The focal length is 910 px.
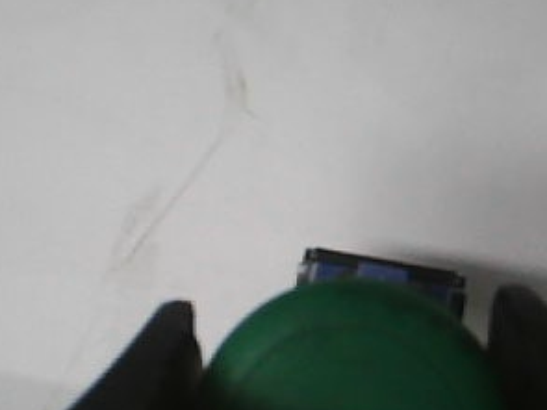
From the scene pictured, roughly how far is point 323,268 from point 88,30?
0.087 metres

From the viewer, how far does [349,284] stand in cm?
10.3

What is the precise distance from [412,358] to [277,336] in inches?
0.56

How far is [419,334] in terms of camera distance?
9.6 cm

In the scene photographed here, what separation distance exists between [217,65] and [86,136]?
0.036 m

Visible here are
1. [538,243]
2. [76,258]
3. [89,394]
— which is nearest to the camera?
[89,394]

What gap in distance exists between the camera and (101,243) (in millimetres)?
219

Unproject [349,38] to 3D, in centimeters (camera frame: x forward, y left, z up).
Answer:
(21.0, -1.8, 3.9)

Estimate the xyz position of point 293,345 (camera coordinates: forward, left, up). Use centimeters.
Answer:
(9.6, -0.2, -1.4)

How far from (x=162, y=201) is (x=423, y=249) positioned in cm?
6.2

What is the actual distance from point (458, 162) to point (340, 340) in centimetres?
11.5

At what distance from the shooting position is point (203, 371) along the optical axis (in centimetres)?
10.7

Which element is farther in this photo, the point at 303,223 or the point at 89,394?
the point at 303,223

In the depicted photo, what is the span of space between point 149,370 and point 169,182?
12.2 cm

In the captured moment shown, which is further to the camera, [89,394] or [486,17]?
[486,17]

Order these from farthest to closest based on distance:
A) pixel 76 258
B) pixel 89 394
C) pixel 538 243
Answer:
1. pixel 76 258
2. pixel 538 243
3. pixel 89 394

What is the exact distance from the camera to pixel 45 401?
0.217 m

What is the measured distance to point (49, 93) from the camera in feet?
0.735

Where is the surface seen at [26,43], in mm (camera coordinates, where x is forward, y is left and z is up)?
(226, 60, 40)

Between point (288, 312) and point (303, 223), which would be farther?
point (303, 223)

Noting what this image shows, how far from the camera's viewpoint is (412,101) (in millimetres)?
206

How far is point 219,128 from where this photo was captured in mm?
215

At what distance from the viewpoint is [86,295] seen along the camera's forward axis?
21.8 centimetres
